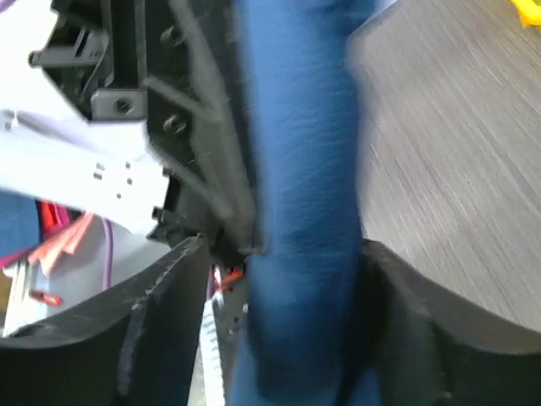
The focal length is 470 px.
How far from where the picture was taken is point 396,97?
21.53 inches

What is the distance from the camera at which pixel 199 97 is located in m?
0.142

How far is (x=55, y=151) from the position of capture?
0.434 m

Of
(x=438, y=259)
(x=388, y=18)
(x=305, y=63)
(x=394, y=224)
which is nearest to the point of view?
(x=305, y=63)

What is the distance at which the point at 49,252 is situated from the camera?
85.8 centimetres

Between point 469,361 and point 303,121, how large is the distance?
1.83 inches

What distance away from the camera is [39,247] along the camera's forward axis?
34.17 inches

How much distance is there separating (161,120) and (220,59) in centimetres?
5.0

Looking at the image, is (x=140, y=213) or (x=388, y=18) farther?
(x=388, y=18)

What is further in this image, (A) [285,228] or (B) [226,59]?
(B) [226,59]

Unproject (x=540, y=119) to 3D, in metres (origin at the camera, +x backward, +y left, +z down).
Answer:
(-0.427, -0.257, -0.080)

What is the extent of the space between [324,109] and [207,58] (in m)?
0.057

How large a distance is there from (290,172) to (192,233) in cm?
40.9

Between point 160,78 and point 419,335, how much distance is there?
0.381ft

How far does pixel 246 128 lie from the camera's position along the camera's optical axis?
11.9 cm

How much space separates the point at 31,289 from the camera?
0.865 meters

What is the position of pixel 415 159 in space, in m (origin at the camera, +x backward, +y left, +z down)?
(-0.494, -0.157, -0.047)

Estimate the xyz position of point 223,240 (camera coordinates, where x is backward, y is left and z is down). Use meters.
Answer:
(-0.530, 0.052, 0.042)

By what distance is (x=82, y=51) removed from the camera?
0.264 m

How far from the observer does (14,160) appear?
0.414 m

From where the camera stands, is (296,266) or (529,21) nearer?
(296,266)

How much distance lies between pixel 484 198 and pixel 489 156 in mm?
46

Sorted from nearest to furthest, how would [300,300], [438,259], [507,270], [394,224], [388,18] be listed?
[300,300], [507,270], [438,259], [394,224], [388,18]
